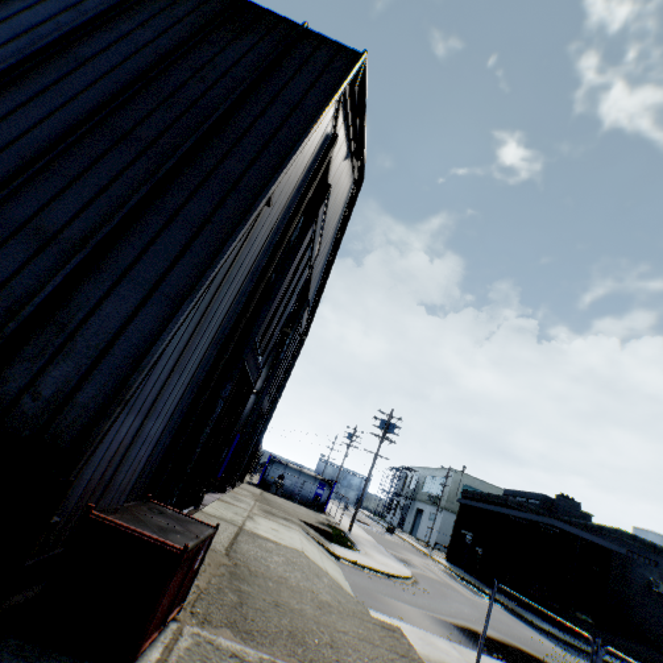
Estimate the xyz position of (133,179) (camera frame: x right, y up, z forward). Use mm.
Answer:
(-2849, 2210, 6303)

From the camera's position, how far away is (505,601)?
27676mm

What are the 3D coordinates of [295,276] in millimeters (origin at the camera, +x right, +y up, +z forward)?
(-1181, 1916, 14515)

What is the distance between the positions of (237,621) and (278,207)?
755 centimetres

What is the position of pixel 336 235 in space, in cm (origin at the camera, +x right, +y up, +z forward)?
(36, 555, 2415)

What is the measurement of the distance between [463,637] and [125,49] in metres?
19.0

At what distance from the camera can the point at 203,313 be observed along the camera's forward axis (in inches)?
286

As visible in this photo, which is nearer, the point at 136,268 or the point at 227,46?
the point at 136,268

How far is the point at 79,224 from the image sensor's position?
576 centimetres

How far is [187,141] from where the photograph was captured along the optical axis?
6.72m

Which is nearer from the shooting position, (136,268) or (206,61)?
(136,268)

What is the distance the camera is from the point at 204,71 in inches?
308

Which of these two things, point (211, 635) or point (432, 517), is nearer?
point (211, 635)

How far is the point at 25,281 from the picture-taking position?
5.25 meters

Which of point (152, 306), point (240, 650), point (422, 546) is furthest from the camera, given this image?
point (422, 546)

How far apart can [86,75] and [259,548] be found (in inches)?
458

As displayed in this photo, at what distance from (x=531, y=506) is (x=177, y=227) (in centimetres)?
3894

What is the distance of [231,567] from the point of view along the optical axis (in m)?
9.38

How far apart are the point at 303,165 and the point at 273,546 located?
36.4 feet

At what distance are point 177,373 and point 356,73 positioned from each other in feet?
24.8

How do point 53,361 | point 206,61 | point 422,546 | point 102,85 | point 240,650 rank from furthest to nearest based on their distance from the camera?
1. point 422,546
2. point 206,61
3. point 102,85
4. point 240,650
5. point 53,361

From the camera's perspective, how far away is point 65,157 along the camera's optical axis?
246 inches

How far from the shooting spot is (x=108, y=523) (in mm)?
4808
